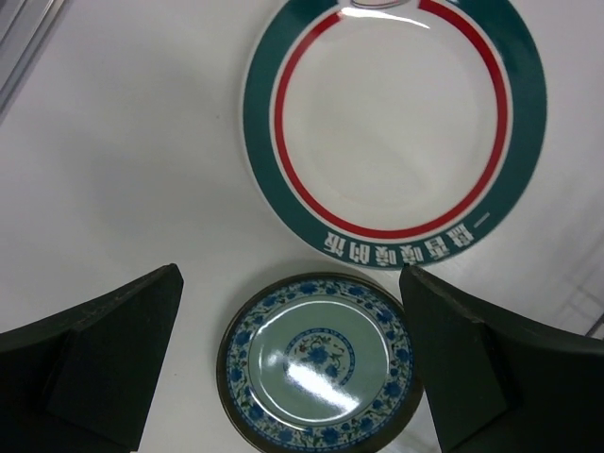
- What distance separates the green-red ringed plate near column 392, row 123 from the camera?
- 0.255 m
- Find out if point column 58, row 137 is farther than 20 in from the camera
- no
